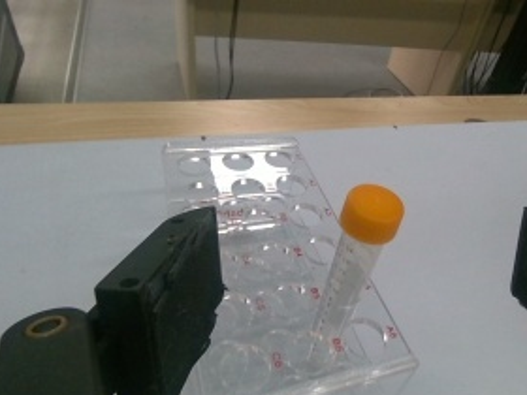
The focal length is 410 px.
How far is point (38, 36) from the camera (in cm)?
189.1
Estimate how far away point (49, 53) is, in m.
1.793
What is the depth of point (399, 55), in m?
2.234
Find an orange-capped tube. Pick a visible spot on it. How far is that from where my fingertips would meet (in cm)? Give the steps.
Where the fingertips would meet: at (361, 233), depth ≈ 11.2 cm
Orange-capped tube: at (371, 217), depth ≈ 13.7 cm
Ahead = object depth - fingertip depth = 13.7 - 11.2 = 2.5 cm
Right of the fingertips ≈ 0.6 cm
Down from the fingertips ≈ -0.5 cm
Total distance = √(ahead² + right² + down²) = √(2.5² + 0.6² + (-0.5)²) = 2.6 cm
